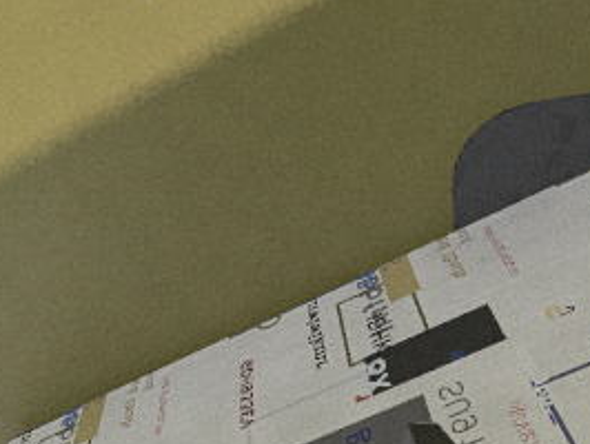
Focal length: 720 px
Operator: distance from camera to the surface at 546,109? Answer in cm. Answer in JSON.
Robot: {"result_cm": 13.4}
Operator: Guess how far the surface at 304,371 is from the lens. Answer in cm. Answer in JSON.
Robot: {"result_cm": 13.2}
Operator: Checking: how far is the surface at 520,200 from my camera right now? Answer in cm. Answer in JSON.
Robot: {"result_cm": 14.3}
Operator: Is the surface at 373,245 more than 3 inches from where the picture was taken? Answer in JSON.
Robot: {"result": true}
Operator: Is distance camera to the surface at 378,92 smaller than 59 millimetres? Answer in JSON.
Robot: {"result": false}
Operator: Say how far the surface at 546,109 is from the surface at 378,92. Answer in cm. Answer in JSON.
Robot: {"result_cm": 3.1}
